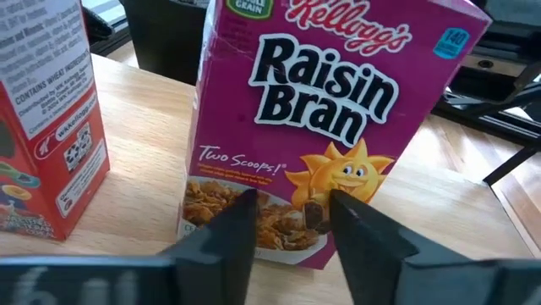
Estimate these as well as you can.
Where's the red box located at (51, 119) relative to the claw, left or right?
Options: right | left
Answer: left
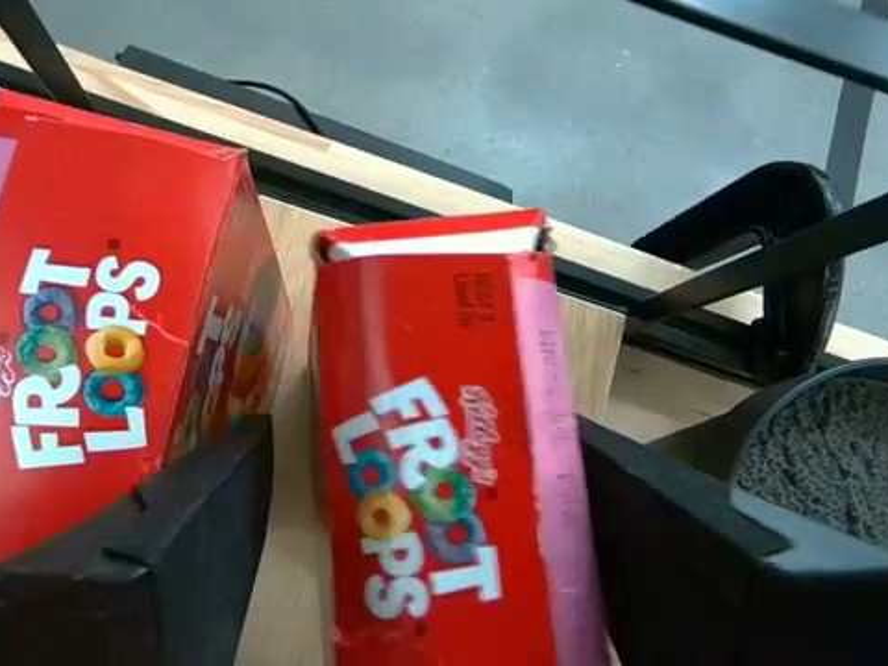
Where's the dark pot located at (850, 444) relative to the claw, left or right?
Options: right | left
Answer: right
